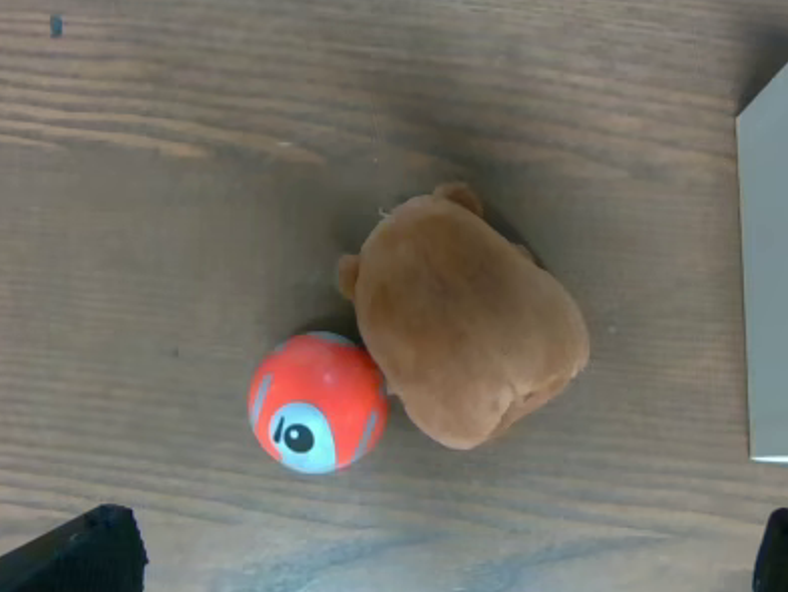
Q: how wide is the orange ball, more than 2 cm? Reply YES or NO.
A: YES.
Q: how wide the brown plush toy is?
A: roughly 7.4 cm
